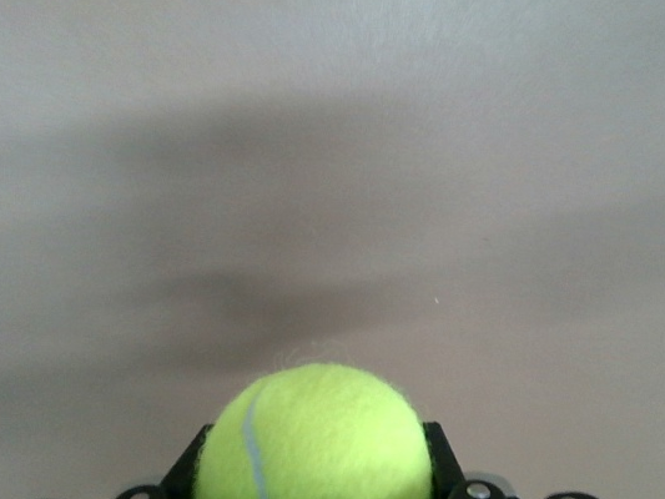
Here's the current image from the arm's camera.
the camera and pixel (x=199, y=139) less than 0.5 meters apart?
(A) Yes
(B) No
(A)

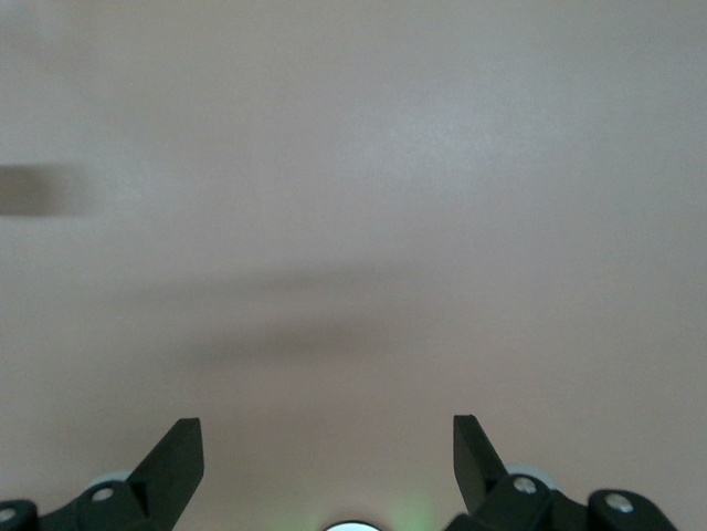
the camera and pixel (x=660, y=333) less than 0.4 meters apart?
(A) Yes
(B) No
(B)

